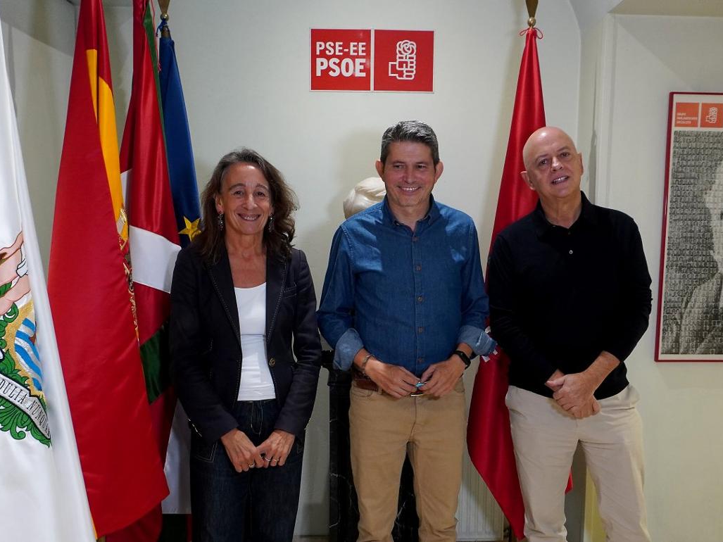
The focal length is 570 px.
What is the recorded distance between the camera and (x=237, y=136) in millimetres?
2571

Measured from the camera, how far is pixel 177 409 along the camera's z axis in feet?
6.88

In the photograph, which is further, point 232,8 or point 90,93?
point 232,8

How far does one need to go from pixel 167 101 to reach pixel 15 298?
1.22 meters

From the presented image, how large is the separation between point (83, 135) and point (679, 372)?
2.48 metres

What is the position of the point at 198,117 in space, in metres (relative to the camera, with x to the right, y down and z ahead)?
(-0.74, -0.70, 2.55)

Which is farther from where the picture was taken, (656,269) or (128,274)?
(656,269)

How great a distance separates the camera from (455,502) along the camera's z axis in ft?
6.33

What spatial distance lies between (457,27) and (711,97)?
110cm

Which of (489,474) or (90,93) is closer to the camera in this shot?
(90,93)

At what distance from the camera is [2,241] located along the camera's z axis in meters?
1.23

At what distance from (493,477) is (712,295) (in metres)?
1.19

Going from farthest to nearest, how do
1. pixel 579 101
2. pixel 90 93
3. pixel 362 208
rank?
pixel 579 101, pixel 362 208, pixel 90 93

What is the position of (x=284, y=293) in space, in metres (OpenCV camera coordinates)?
(-0.24, 0.07, 1.76)

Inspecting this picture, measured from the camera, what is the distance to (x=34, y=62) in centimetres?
205

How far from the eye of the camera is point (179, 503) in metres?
2.11

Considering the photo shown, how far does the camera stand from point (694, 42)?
2364mm

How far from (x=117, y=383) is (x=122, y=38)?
1633 millimetres

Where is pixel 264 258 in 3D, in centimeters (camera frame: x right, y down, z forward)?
(-31, -4, 181)

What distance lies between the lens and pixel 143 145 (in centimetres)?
199

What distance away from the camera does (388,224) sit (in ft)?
6.17

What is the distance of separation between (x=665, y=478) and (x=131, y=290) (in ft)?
7.63

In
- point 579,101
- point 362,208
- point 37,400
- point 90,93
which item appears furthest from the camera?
point 579,101
